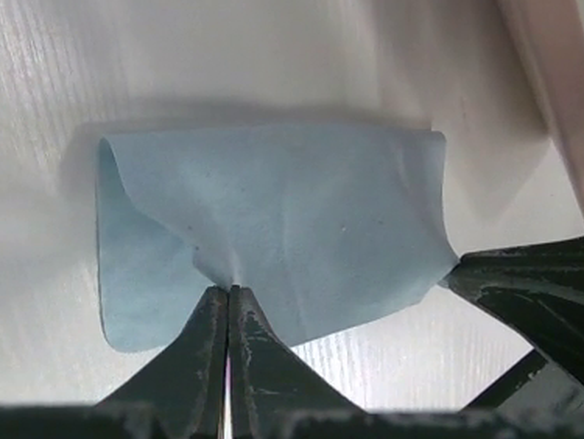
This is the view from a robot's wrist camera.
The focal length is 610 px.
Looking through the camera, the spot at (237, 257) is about 17.9 cm away.
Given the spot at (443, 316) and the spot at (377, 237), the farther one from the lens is the spot at (443, 316).
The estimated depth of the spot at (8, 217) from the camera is 13.8 cm.
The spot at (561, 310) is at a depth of 19.6 cm.
